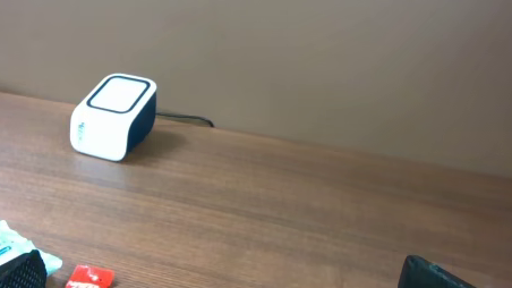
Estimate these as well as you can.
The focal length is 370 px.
**If this photo were flipped upside down, would the white barcode scanner appear above the red stick sachet at (91,280)?**
no

**Would an on-camera flash light the white barcode scanner less strongly than the red stick sachet at (91,280)?**
yes

**Picture a shutter sliding up over the image from the bottom. Which gets covered first: the white barcode scanner or the red stick sachet at (91,280)?**
the red stick sachet

**If the white barcode scanner is the target, which direction of camera turn would worsen the aim, right or left?**
right

